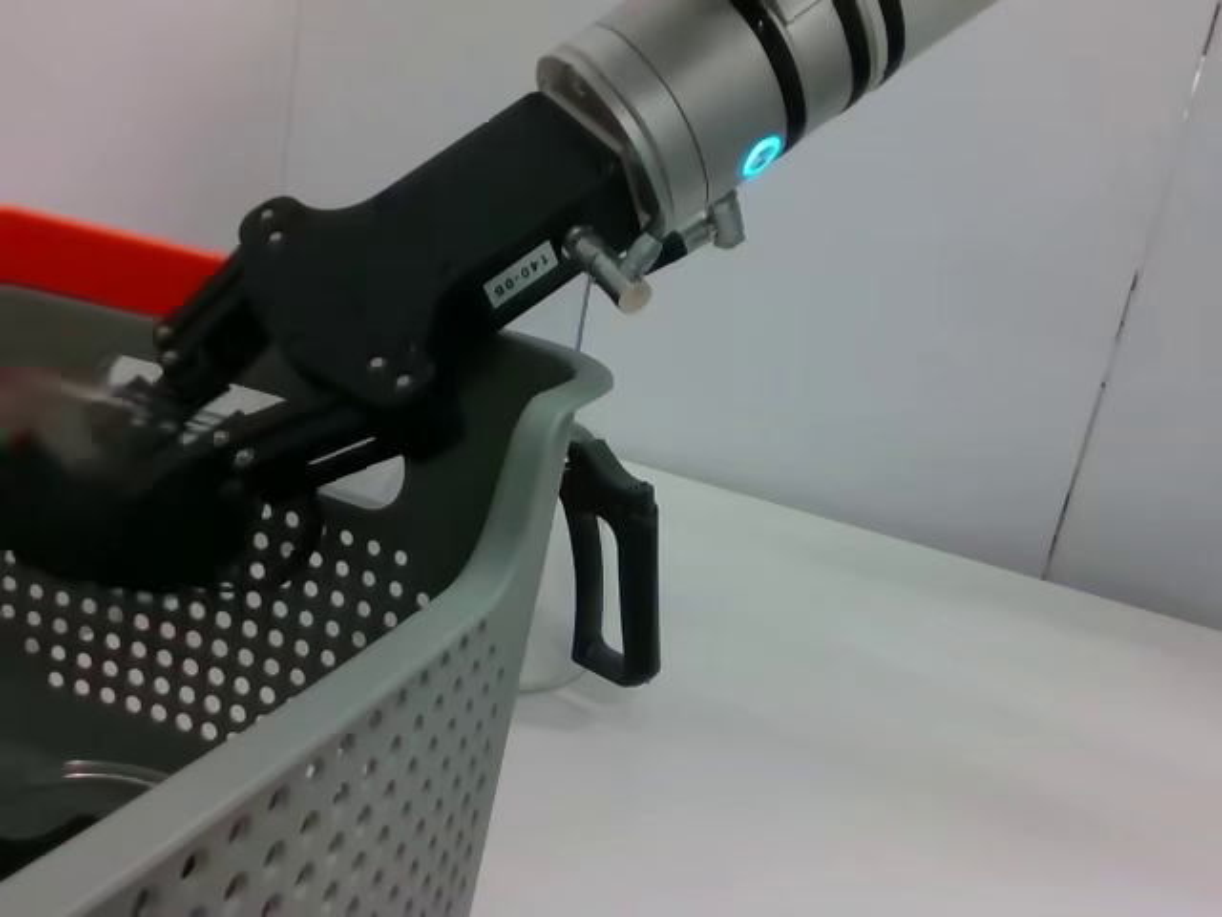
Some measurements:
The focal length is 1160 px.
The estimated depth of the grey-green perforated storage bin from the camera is 19.5 cm.
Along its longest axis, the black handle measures 10.4 cm.
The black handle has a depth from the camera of 49.4 cm.
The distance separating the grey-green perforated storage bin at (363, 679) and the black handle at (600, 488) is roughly 30.3 cm.
